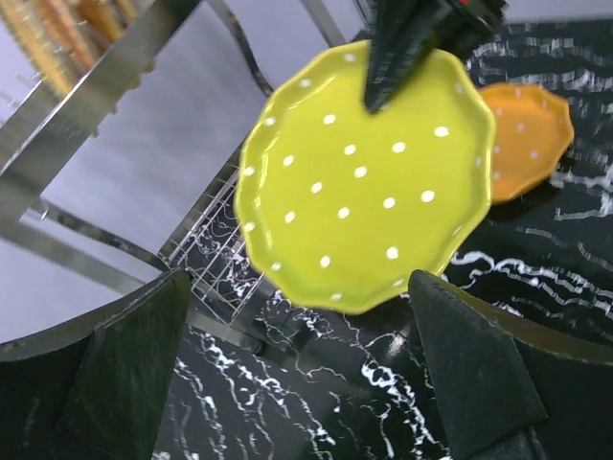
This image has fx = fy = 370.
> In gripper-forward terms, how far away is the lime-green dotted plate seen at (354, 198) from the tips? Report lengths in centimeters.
10.9 cm.
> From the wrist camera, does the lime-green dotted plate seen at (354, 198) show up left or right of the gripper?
Right.
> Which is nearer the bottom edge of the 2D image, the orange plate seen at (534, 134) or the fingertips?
The fingertips.
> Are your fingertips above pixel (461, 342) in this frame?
Yes.
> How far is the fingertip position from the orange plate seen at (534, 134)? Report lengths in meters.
0.440 m.
